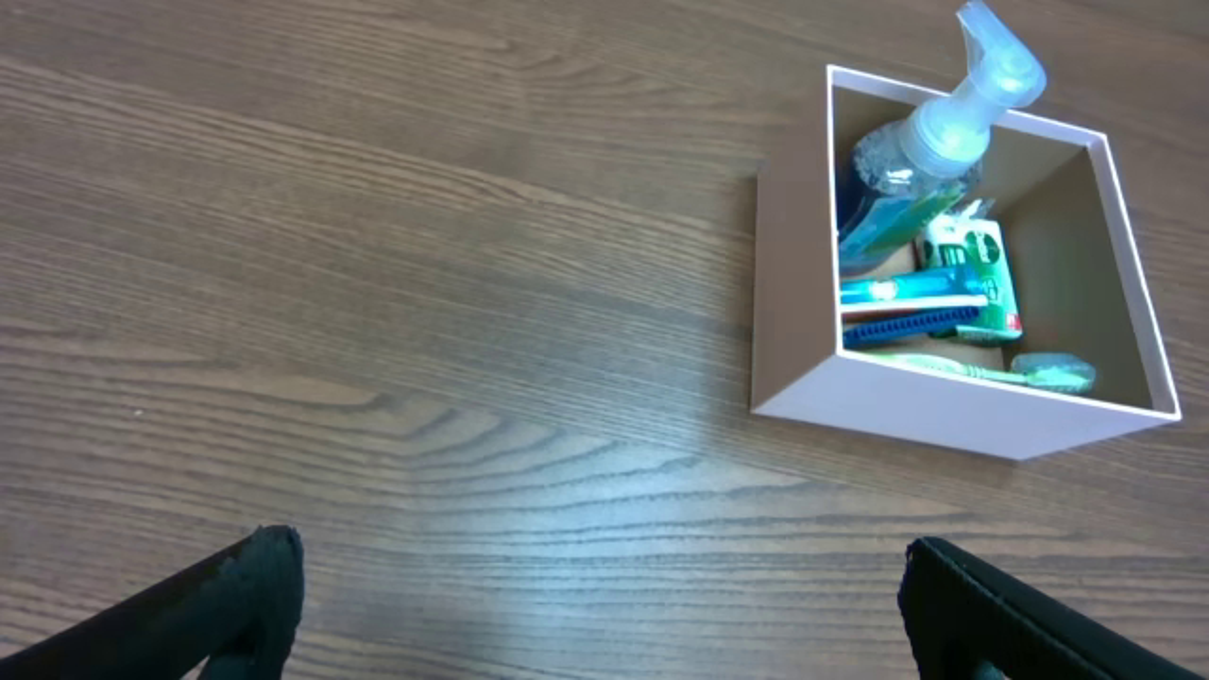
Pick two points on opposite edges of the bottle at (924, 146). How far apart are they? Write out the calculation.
Actual span ≈ 5.6 cm
Edges: (894, 123), (973, 185)
Span in the image = √((973 - 894)² + (185 - 123)²) = 100 px
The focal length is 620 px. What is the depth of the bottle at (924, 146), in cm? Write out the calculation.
Distance = focal length · actual span / span in the image = 620 · 5.6 / 100 = 34.7 cm
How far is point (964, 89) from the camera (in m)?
0.30
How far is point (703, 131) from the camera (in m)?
0.46
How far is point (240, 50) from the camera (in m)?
0.41
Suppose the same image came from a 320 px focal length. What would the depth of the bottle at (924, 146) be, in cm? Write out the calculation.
Distance = focal length · actual span / span in the image = 320 · 5.6 / 100 = 17.9 cm
